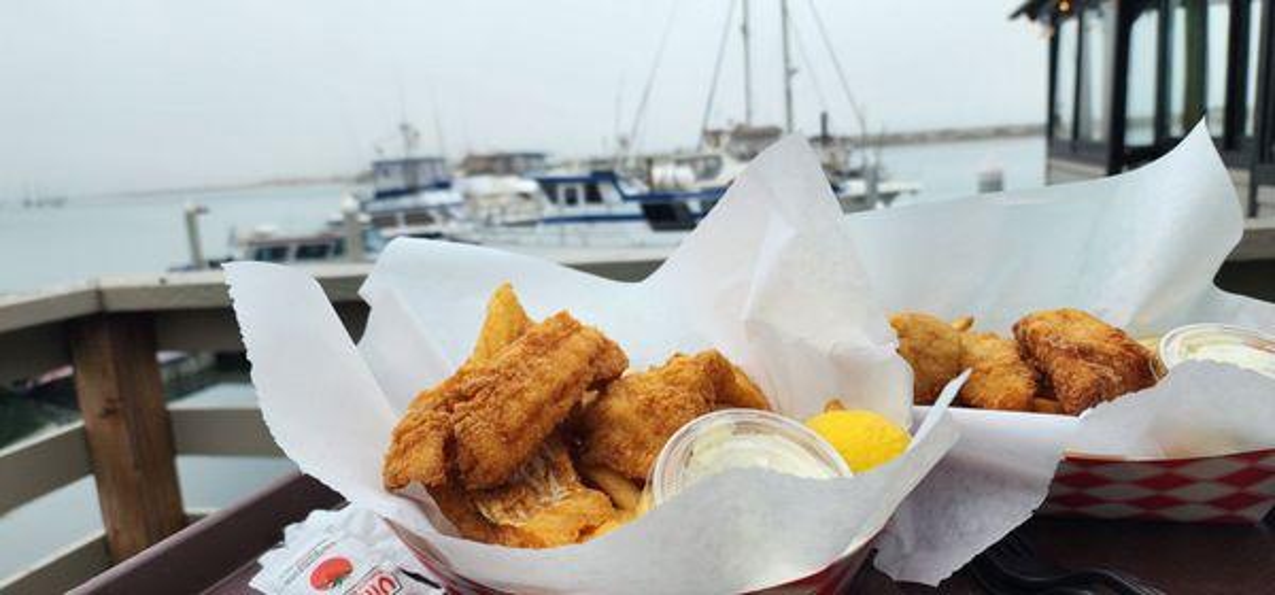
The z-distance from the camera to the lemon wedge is 35.0 cm.
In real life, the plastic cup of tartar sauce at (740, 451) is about 6.5 cm long.
